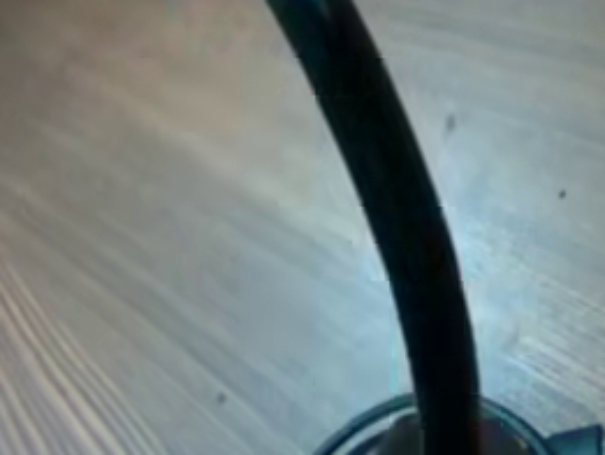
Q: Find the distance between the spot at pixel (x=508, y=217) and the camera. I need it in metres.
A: ~0.340 metres.
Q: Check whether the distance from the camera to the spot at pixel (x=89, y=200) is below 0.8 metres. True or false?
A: True.
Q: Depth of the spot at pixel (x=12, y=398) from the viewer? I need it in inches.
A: ~17.7 inches.
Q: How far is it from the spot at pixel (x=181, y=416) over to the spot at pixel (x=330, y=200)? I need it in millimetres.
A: ~127 millimetres.
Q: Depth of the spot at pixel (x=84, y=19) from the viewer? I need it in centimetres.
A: ~66.8 centimetres.
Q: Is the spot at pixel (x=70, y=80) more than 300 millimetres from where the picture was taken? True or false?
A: True.
